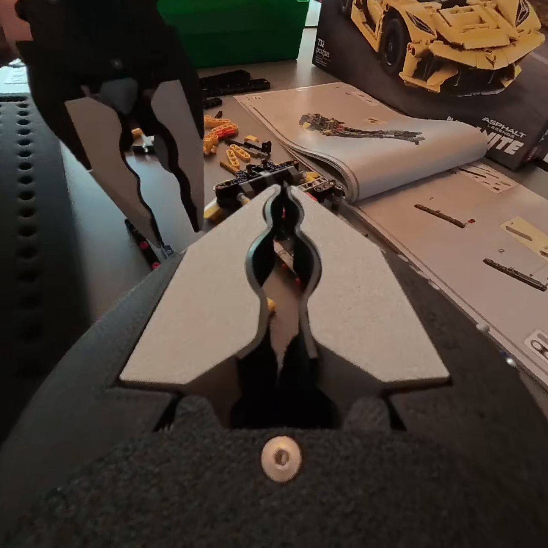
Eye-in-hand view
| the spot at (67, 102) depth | 186 mm. |
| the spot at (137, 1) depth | 184 mm. |
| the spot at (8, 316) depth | 194 mm. |
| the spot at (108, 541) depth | 49 mm. |
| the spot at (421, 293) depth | 83 mm. |
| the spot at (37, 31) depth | 169 mm. |
